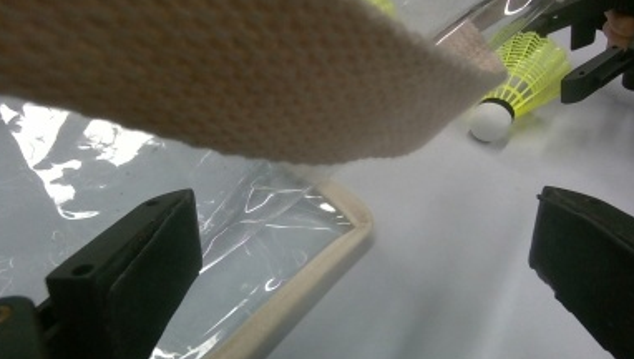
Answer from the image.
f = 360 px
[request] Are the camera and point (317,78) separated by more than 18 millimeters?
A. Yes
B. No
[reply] A
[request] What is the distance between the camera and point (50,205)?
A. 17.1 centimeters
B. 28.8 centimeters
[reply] A
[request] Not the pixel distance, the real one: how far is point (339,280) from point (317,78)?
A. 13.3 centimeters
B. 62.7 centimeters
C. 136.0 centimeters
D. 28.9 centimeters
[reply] A
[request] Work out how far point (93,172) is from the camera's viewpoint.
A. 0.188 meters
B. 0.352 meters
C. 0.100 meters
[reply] A
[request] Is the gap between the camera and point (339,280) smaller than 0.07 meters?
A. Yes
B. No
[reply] B
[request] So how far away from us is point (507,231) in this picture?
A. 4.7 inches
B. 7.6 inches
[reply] B
